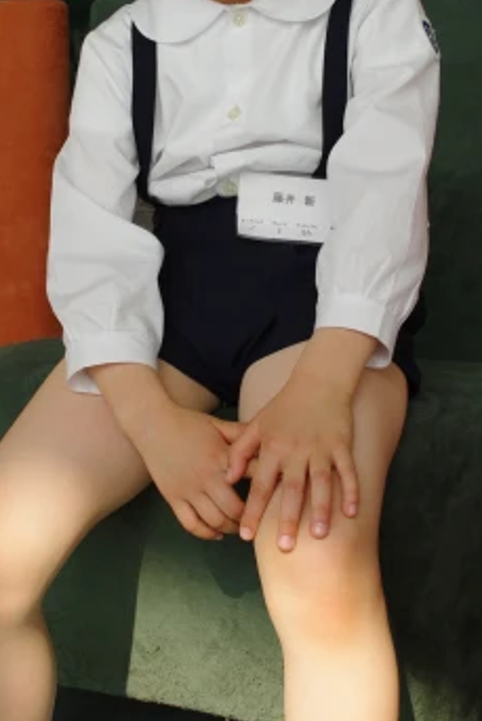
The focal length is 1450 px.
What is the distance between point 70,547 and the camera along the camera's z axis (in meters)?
1.22

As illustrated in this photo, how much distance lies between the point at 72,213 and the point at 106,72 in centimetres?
15

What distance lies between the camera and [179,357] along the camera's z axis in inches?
52.0

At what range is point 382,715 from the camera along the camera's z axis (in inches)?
42.5

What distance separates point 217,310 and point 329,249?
5.4 inches

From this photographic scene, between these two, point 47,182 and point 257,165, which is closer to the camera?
point 257,165

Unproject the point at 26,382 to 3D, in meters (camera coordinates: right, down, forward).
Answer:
(-0.21, 0.02, 1.41)

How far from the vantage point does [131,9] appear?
4.50ft

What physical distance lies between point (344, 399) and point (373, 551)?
0.38 ft

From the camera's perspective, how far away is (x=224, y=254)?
51.9 inches

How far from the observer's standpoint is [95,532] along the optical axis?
1347 mm

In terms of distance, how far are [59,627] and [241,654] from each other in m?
0.19

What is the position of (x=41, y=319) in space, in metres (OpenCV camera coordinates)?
(-0.25, -0.05, 1.84)

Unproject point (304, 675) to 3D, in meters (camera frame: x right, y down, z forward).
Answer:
(0.05, 0.23, 1.08)

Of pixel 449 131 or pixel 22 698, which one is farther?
pixel 449 131

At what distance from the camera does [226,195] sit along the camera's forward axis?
1338 mm

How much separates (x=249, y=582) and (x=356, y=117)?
0.42 meters

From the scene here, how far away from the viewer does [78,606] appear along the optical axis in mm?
1390

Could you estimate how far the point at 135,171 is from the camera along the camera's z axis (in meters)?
1.36

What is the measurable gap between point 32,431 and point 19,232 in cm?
64

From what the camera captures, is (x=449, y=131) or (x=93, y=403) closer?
(x=93, y=403)
